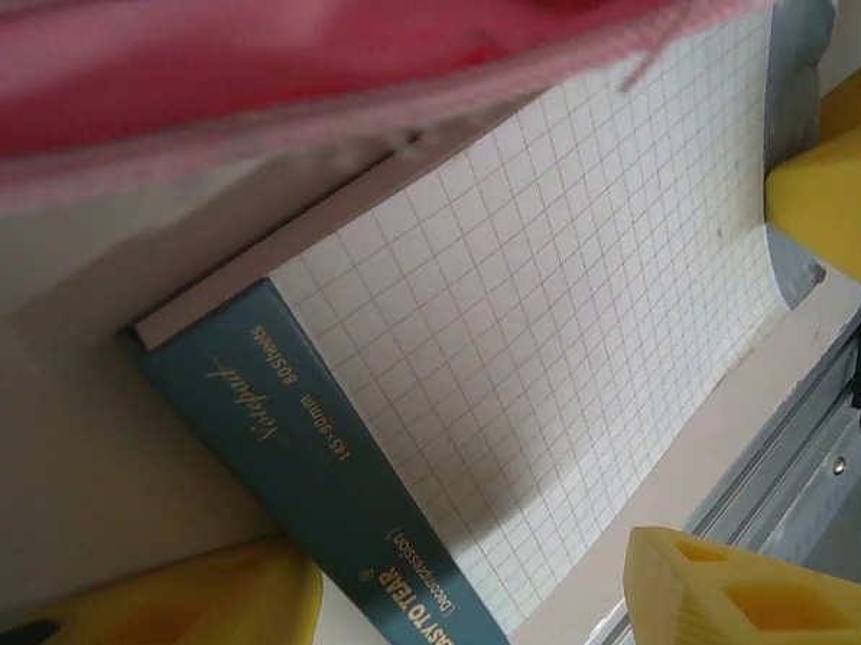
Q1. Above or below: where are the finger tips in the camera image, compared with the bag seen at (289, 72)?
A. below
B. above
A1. A.

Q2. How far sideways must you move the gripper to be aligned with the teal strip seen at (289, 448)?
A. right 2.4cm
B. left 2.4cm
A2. B.

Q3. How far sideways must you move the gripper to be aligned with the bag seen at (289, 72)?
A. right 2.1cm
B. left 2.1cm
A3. B.

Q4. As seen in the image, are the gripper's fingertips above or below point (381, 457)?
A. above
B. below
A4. B.

